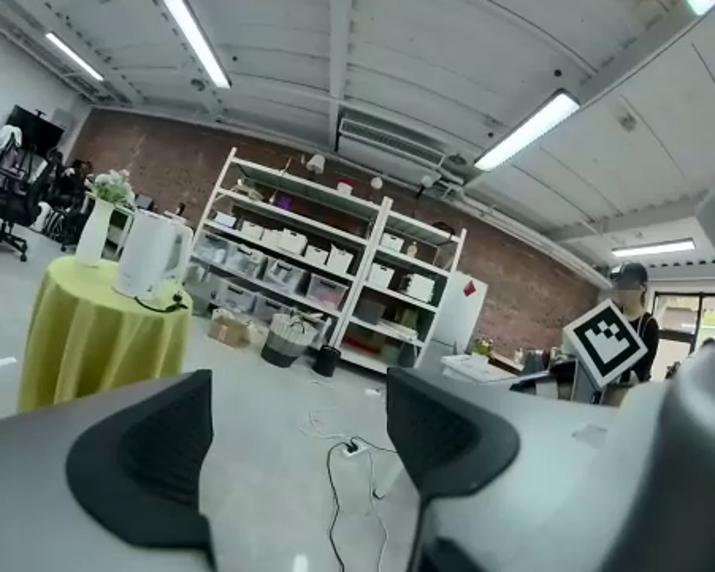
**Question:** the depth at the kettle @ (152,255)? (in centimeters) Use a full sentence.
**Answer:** The estimated depth of the kettle @ (152,255) from the camera is 50.3 cm.

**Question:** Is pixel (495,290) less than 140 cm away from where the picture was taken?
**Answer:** nope

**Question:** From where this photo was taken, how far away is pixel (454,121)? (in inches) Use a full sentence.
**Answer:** From the viewpoint of this photo, pixel (454,121) is 84.7 in away.

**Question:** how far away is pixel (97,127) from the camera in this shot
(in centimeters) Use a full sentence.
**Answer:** The estimated depth of pixel (97,127) from the camera is 237.2 cm.

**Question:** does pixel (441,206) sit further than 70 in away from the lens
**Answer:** yep

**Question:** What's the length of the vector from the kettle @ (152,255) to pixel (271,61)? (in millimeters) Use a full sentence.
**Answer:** A string stretched from the kettle @ (152,255) to pixel (271,61) would measure 2631 mm.

